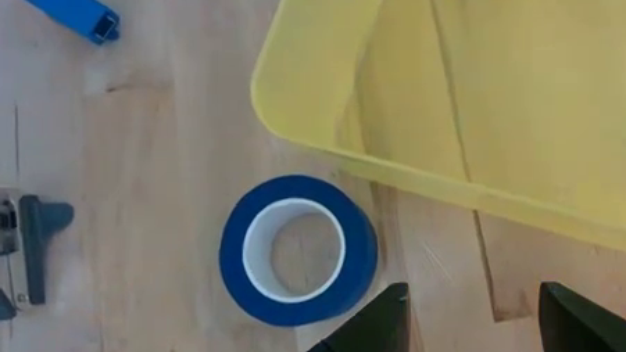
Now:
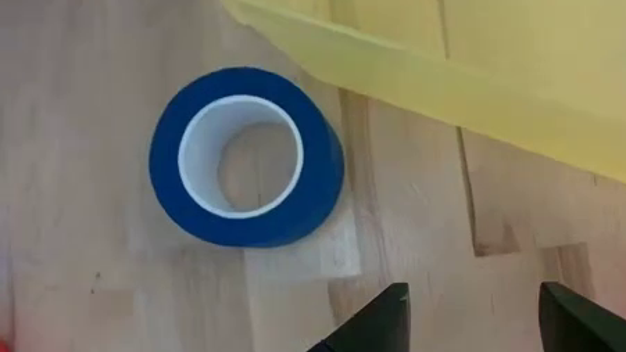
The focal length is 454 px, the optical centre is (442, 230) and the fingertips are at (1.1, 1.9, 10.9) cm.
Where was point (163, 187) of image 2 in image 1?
[229, 277]
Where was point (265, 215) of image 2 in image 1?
[314, 299]
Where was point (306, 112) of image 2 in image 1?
[345, 209]
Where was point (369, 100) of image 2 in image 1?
[397, 190]
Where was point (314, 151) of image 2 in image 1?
[354, 243]
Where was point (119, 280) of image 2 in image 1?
out of view
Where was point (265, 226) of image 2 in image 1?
[314, 308]
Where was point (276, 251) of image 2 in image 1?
[322, 325]
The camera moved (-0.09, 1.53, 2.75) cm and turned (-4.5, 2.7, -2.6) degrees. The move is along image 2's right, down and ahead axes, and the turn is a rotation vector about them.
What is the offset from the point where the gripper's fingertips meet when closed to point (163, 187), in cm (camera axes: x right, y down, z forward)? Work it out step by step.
Match in image 1: (229, 277)
Lens distortion: small
Without the rotation = (229, 277) rotated by (4.5, -2.7, 2.6) degrees = (202, 232)
Disparity in y = 232 - 187 = 45 px
Pixels from centre = 232 - 230 = 2 px
Depth = (focal length × move down - pixels from centre × move ahead) / disparity = (454 × 1.53 - 2 × 2.75) / 45 = (694.62 - 5.5) / 45 = 689.12 / 45 = 15.3 cm
Right of the camera = (x - centre x) × depth / focal length = (163 - 442) × 15.3 / 454 = -9.4 cm
Down from the camera = (y - centre y) × depth / focal length = (187 - 230) × 15.3 / 454 = -1.4 cm
From the fingertips = (right, down, depth) - fingertips = (-9.4, -1.4, 15.3) - (1.1, 1.9, 10.9) = (-10.5, -3.3, 4.4) cm
Would the fingertips close on that exact spot? no
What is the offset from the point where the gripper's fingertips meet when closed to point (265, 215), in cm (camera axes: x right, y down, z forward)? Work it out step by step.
Match in image 1: (314, 299)
Lens distortion: small
Without the rotation = (314, 299) rotated by (4.5, -2.7, 2.6) degrees = (290, 257)
Disparity in y = 257 - 215 = 42 px
Pixels from centre = 257 - 230 = 27 px
Depth = (focal length × move down - pixels from centre × move ahead) / disparity = (454 × 1.53 - 27 × 2.75) / 42 = (694.62 - 74.25) / 42 = 620.37 / 42 = 14.8 cm
Right of the camera = (x - centre x) × depth / focal length = (265 - 442) × 14.8 / 454 = -5.8 cm
Down from the camera = (y - centre y) × depth / focal length = (215 - 230) × 14.8 / 454 = -0.5 cm
From the fingertips = (right, down, depth) - fingertips = (-5.8, -0.5, 14.8) - (1.1, 1.9, 10.9) = (-6.9, -2.4, 3.9) cm
Would the fingertips close on that exact spot? no
